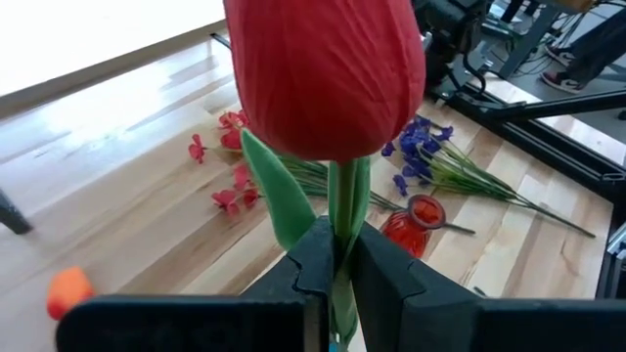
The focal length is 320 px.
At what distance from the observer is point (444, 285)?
6.3 centimetres

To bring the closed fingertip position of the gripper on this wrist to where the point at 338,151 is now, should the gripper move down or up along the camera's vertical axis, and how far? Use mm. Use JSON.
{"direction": "up", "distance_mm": 26}

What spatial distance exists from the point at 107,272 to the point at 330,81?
1.131 feet

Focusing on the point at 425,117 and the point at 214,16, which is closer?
the point at 214,16

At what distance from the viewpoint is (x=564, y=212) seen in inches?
18.08

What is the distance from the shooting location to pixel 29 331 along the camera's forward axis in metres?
0.28

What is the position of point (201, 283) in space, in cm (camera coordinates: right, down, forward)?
(-11.6, 10.8, 32.4)

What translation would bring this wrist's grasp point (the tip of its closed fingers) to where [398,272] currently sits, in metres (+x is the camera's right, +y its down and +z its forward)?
(0.008, 0.001, -0.041)

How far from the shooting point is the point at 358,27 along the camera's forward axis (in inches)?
2.66

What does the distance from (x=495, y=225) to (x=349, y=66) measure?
43.8 centimetres

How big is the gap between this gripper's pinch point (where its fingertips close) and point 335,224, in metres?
0.02

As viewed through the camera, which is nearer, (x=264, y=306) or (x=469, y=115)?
(x=264, y=306)

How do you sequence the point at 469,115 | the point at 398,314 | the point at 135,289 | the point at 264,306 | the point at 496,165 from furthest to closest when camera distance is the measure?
the point at 469,115
the point at 496,165
the point at 135,289
the point at 398,314
the point at 264,306

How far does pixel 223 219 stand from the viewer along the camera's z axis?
370mm

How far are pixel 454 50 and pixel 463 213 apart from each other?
0.928ft

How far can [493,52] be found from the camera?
224.7cm

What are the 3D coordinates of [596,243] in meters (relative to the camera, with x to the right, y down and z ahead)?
(0.389, 0.091, 0.433)

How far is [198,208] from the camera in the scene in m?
0.37

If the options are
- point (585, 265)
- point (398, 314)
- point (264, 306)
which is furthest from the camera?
point (585, 265)

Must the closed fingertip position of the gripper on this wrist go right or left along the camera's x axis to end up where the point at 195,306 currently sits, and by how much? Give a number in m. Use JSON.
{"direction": "left", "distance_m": 0.023}

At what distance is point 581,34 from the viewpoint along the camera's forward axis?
2511 millimetres

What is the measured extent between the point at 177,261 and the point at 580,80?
9.940ft

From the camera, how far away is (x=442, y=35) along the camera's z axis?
513 mm

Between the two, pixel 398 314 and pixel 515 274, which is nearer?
pixel 398 314

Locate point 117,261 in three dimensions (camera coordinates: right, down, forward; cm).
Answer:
(-20.3, 8.6, 32.3)

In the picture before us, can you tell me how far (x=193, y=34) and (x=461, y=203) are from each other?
0.40m

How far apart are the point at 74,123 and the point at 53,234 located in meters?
0.17
